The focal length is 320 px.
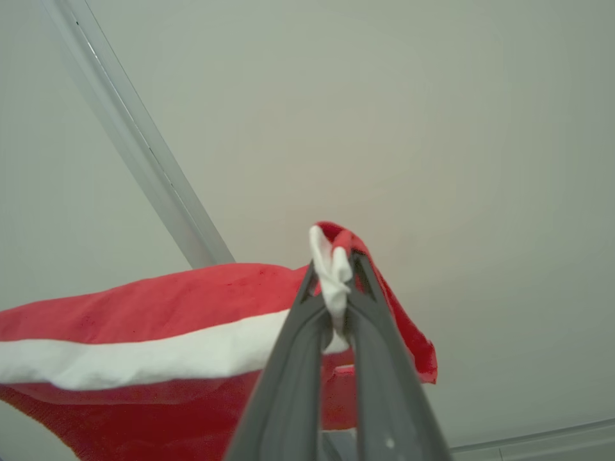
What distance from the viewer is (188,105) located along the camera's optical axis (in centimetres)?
44.8

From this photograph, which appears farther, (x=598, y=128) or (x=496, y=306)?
(x=496, y=306)

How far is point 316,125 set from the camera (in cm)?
41.8

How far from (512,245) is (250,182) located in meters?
0.38

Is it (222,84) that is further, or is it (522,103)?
(222,84)

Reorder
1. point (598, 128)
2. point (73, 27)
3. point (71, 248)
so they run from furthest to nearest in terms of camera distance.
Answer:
point (71, 248) > point (73, 27) > point (598, 128)

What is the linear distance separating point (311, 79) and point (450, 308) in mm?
377

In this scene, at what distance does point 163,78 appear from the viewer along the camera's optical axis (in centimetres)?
44.2

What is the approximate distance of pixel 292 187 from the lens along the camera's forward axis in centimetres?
45.5

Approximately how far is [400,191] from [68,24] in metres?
0.51

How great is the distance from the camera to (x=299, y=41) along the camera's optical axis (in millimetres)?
389

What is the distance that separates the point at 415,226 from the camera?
17.06 inches

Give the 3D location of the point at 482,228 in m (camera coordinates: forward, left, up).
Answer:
(0.414, -0.236, 0.002)

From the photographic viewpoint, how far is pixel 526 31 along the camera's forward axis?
332mm

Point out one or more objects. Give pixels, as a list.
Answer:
- garment (128,320)

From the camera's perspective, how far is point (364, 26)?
0.37m

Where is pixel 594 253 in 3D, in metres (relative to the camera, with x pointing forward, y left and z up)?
(0.391, -0.382, -0.030)

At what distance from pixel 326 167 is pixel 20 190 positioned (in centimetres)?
53.7
